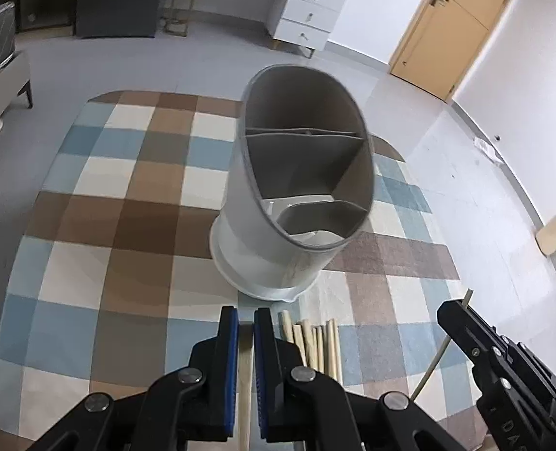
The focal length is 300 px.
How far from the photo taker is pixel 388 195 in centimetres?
46.2

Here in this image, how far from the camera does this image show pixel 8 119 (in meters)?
0.700

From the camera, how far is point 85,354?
19.0cm

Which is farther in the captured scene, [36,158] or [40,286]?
[36,158]

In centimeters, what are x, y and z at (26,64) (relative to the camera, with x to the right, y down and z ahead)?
(-82.4, -58.2, 62.8)

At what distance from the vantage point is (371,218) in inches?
16.13

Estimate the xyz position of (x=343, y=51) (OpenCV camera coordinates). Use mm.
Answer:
(581, -1448, 2139)

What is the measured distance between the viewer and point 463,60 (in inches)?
88.54

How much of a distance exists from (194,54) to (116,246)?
4.691 ft

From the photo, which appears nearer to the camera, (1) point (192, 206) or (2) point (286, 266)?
(2) point (286, 266)

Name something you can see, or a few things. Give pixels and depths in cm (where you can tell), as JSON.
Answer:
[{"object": "wooden door", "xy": [453, 7]}, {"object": "checked tablecloth", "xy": [99, 254], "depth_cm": 24.6}, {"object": "grey utensil holder", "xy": [293, 186], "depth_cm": 24.1}, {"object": "pale wooden stick", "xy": [245, 423], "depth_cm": 12.1}]

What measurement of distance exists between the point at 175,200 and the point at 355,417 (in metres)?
0.295

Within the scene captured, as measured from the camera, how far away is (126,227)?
27.4 cm

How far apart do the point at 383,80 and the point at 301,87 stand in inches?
93.00

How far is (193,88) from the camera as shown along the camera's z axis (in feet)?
3.651

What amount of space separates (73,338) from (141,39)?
1.705m

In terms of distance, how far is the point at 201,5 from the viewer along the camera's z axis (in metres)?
1.662
